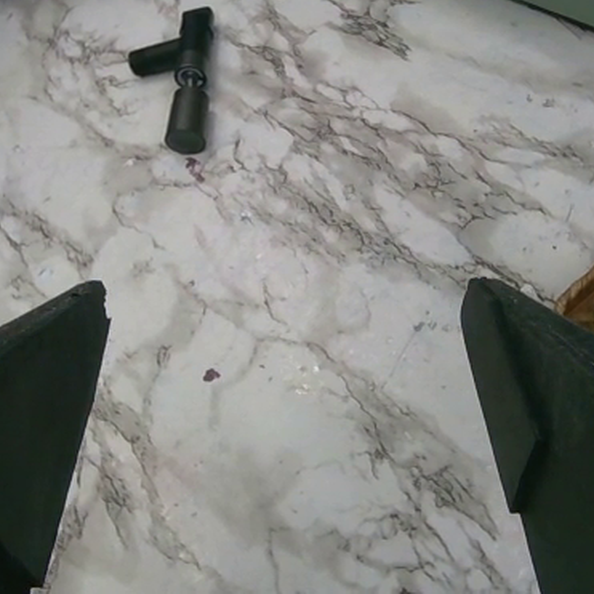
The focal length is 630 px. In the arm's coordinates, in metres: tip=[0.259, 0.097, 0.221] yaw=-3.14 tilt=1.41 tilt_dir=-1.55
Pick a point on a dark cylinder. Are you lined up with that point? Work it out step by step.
Dark cylinder: pixel (188, 117)
Going straight down, the gripper lands at: (359, 456)
Gap right in the picture ≈ -0.105 m
Gap up in the picture ≈ 0.216 m
Picture right, in the arm's axes = (cos(yaw), sin(yaw)) = (cos(-3.14), sin(-3.14)) = (-1.000, -0.002)
Picture up, in the arm's axes = (-sin(yaw), cos(yaw)) = (0.002, -1.000)
Move = gap right · picture right + gap up · picture up = -0.105 · (-1.000, -0.002) + 0.216 · (0.002, -1.000) = (0.105, -0.216) m
Target = tip + move = (0.259, 0.097) + (0.105, -0.216) = (0.364, -0.119) m
Length of the move = √(0.105² + (-0.216)²) = 0.240 m
Lined up (within 0.02 m)? 0.240 ≥ 0.02, so no
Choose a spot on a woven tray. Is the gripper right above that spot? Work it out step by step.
Woven tray: pixel (586, 290)
Going straight down, the gripper lands at: (359, 456)
Gap right in the picture ≈ 0.118 m
Gap up in the picture ≈ 0.065 m
Picture right, in the arm's axes = (cos(yaw), sin(yaw)) = (cos(-3.14), sin(-3.14)) = (-1.000, -0.002)
Picture up, in the arm's axes = (-sin(yaw), cos(yaw)) = (0.002, -1.000)
Move = gap right · picture right + gap up · picture up = 0.118 · (-1.000, -0.002) + 0.065 · (0.002, -1.000) = (-0.118, -0.065) m
Target = tip + move = (0.259, 0.097) + (-0.118, -0.065) = (0.141, 0.032) m
Length of the move = √((-0.118)² + (-0.065)²) = 0.135 m
Lined up (within 0.02 m)? 0.135 ≥ 0.02, so no
